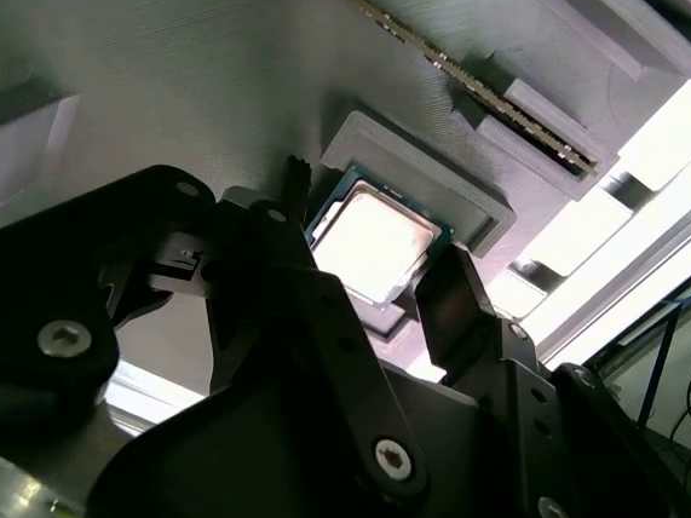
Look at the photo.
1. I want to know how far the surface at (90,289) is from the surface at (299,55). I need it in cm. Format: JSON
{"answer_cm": 8.6}
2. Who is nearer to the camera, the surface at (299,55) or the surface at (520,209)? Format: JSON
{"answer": "surface at (299,55)"}
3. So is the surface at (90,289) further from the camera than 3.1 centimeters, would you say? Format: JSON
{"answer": true}
